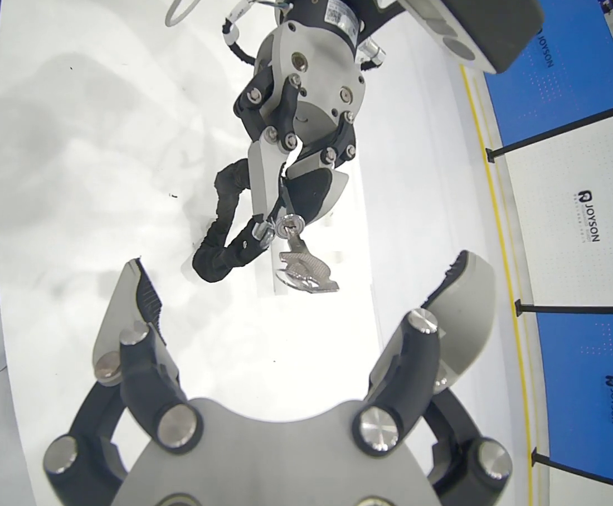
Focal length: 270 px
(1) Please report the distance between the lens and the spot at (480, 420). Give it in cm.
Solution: It's about 196.8 cm away.
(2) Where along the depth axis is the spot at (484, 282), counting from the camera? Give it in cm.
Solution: 9.2 cm.
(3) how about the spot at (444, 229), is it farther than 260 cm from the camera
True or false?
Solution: false
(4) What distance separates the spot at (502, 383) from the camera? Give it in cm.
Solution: About 222.5 cm.
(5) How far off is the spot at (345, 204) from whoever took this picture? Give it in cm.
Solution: It's 54.6 cm away.
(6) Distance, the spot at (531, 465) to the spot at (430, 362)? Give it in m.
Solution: approx 3.809 m
